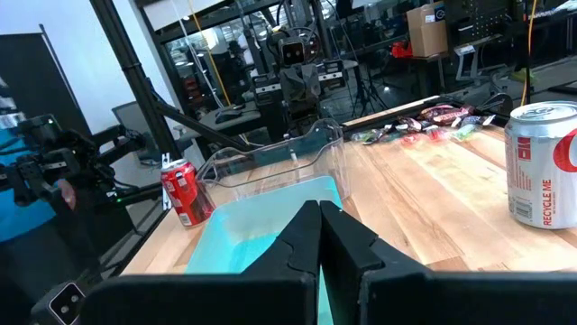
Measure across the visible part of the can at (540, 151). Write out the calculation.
True size ≈ 12.9 cm
Edge pixels: (540, 103), (540, 227)
Size in the image = 227 - 103 = 124 px
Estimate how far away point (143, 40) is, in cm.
341.0
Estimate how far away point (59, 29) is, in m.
2.565
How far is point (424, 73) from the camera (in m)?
2.738
